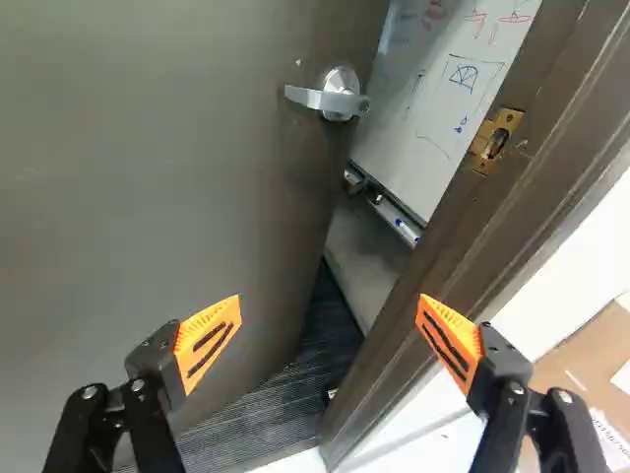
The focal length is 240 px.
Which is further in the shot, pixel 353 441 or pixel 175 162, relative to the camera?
pixel 353 441

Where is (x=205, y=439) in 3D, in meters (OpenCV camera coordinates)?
(-0.380, 0.616, 0.736)

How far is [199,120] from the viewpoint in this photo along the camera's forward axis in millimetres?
318

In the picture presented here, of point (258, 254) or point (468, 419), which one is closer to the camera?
point (258, 254)

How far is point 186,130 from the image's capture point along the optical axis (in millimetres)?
315

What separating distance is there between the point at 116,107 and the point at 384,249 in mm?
971

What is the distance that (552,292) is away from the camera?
34.8 centimetres

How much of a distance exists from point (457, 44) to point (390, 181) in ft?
1.439

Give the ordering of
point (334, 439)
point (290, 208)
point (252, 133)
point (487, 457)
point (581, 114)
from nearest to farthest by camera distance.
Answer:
point (487, 457)
point (581, 114)
point (252, 133)
point (290, 208)
point (334, 439)

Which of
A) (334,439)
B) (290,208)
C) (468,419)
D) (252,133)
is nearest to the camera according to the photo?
(252,133)

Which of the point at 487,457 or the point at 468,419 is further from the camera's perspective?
the point at 468,419

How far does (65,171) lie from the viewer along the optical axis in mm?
257

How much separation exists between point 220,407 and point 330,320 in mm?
591

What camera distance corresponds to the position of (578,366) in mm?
663

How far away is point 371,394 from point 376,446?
0.360 meters

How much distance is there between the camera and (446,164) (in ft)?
2.353

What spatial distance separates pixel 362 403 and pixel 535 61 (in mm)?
621

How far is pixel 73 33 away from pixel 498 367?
418 mm

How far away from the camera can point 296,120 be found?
41.2cm

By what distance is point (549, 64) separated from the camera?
206 millimetres

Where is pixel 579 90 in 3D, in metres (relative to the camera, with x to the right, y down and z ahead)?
(0.218, -0.134, 0.191)

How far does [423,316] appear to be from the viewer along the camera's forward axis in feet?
0.571

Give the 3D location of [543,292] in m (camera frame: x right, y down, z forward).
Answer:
(0.313, 0.065, 0.331)
